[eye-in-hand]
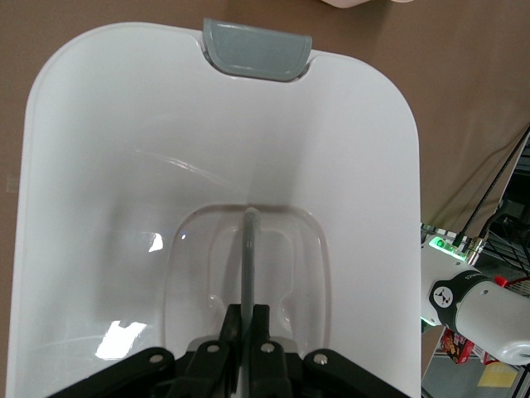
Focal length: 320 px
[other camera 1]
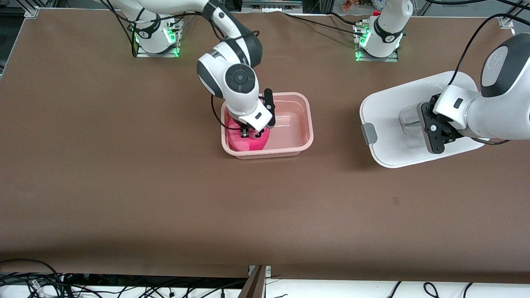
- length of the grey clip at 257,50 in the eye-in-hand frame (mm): 57
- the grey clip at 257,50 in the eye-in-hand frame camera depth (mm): 168
